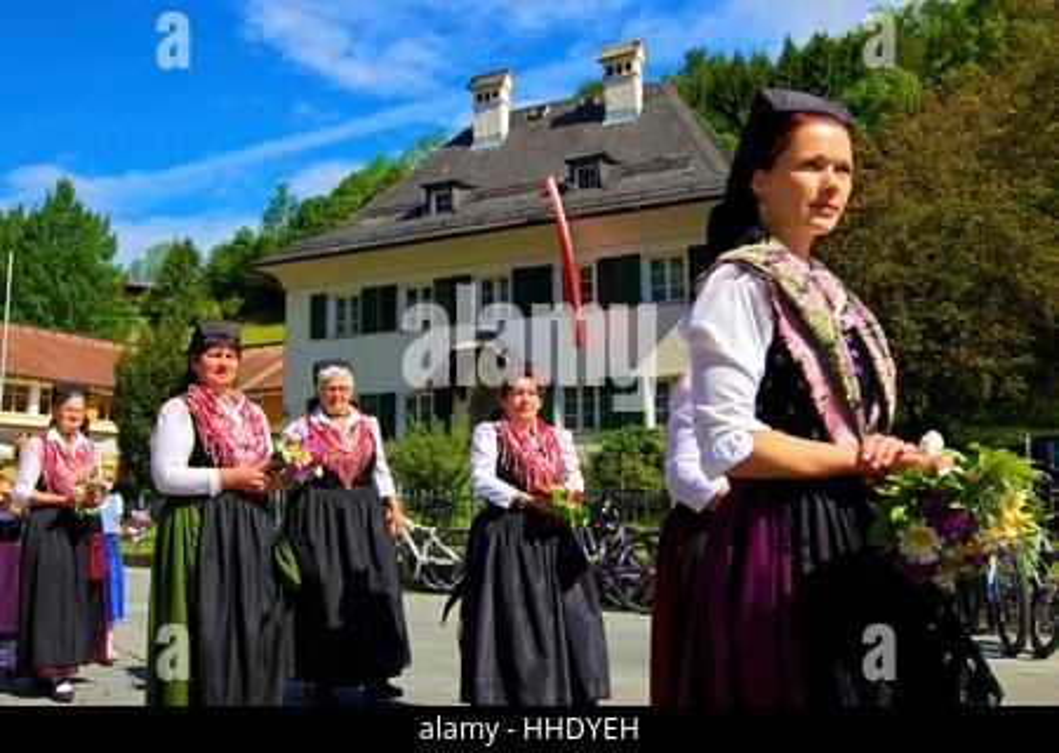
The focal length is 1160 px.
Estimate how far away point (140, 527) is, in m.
9.422
